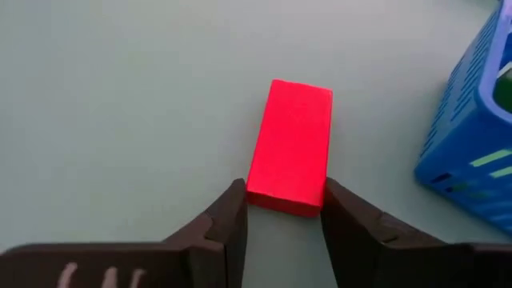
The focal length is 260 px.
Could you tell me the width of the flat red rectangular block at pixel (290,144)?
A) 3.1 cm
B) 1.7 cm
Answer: A
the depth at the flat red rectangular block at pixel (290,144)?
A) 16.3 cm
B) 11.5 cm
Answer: B
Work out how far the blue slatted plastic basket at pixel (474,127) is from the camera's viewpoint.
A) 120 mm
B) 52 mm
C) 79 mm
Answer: C
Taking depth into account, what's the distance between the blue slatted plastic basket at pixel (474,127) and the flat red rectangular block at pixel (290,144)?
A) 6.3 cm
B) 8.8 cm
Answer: A
